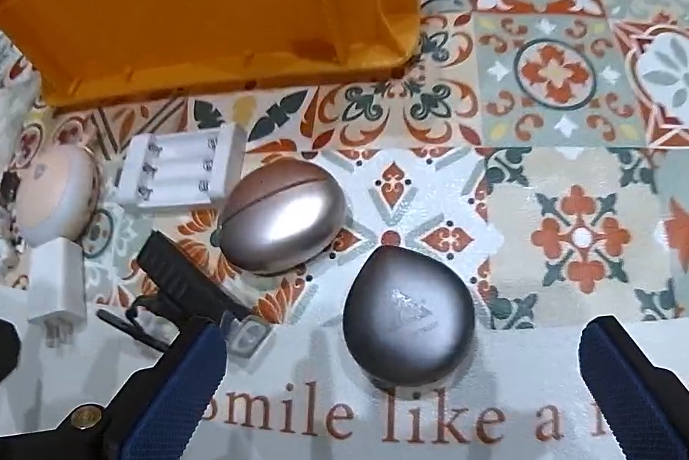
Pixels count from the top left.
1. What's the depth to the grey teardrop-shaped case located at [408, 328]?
It's roughly 6.8 inches from the lens.
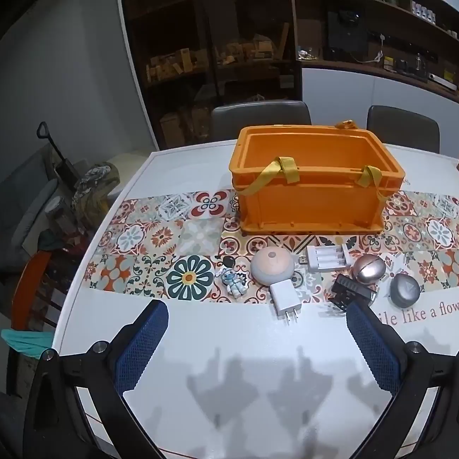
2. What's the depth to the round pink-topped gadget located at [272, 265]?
It's roughly 13.3 inches from the lens.
